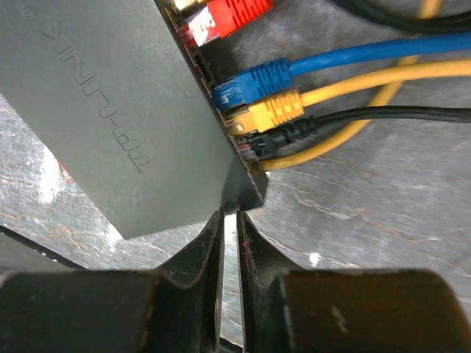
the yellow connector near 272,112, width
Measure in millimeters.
13 mm.
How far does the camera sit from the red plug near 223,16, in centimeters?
10.7 cm.
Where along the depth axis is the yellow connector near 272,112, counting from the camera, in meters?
0.126 m.
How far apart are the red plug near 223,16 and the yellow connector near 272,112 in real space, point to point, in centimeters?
4.2 cm.
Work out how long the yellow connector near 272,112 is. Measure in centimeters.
3.4 cm.
